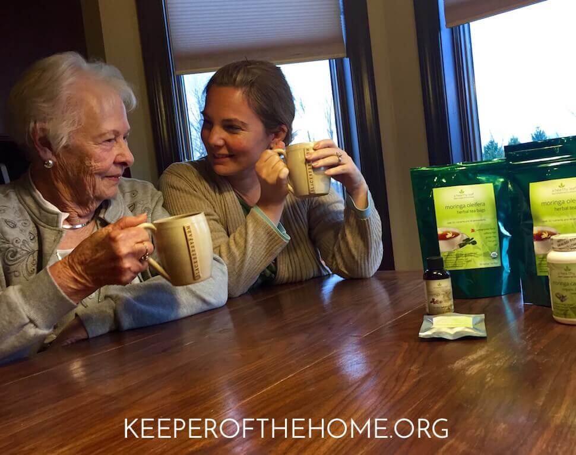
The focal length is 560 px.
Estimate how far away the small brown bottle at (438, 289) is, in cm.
89.3
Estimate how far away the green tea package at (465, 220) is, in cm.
98.3
